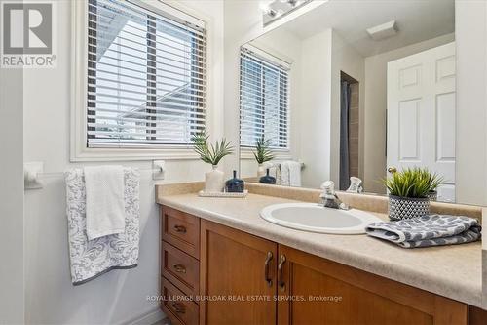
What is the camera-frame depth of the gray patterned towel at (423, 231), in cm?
78.0
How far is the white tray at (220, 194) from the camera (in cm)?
160.9
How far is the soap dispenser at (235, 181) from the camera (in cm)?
165.8
